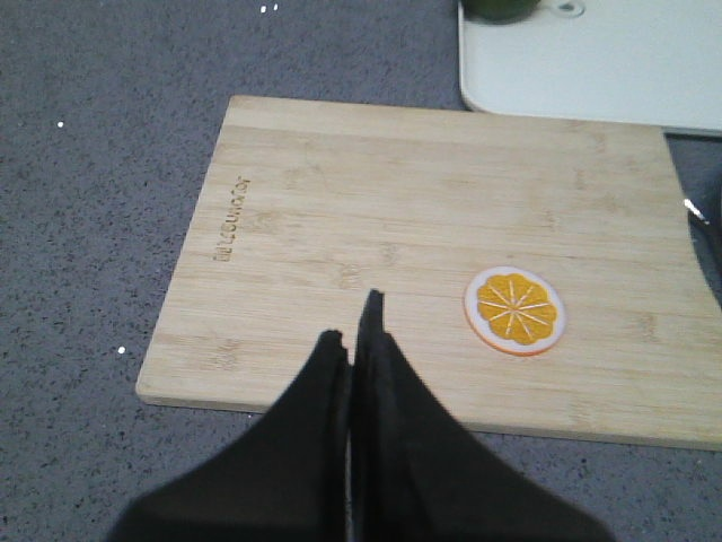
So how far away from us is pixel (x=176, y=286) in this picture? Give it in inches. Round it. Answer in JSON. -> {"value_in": 13}
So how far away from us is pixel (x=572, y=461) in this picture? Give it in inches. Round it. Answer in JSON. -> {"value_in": 11}
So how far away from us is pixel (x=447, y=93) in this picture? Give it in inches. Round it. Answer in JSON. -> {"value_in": 18}
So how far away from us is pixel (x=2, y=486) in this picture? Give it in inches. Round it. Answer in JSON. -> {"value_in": 11}
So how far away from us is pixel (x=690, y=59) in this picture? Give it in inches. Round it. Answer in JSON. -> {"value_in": 19}
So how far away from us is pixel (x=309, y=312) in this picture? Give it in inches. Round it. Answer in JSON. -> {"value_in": 13}
